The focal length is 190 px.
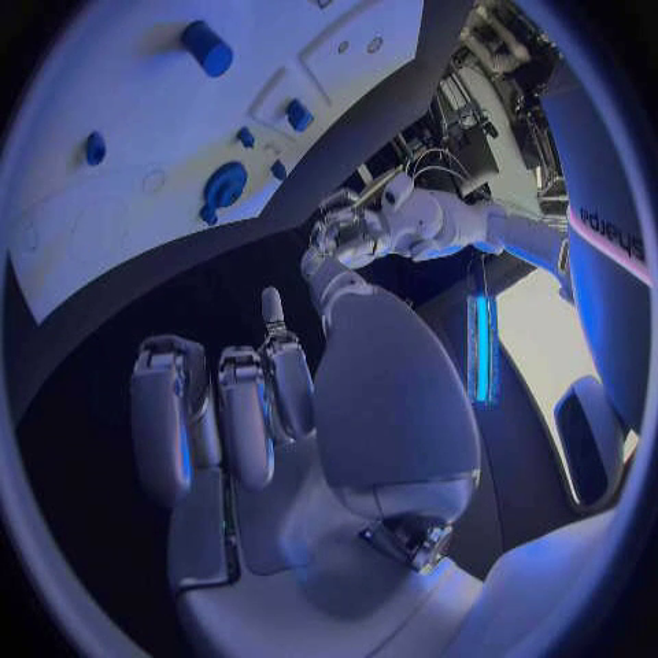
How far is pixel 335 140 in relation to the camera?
300 mm

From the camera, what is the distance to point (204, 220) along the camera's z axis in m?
0.204

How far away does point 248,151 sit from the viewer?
0.177m

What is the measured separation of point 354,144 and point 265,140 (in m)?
0.300

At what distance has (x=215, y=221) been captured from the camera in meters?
0.213

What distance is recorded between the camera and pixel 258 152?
0.631 ft

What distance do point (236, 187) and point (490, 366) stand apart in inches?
33.21

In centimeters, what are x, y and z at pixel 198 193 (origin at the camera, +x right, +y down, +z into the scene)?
(-15.2, -13.1, 16.8)

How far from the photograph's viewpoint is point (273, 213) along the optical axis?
0.428 metres

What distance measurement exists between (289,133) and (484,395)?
2.762 ft

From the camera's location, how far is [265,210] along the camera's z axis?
376 millimetres

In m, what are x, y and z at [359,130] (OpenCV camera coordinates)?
(0.079, -0.354, 0.316)

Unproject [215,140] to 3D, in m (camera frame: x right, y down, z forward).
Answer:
(-0.108, -0.150, 0.127)

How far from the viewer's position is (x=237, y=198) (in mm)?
210

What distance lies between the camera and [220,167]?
163 mm

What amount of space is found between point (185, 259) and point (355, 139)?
1.383 feet
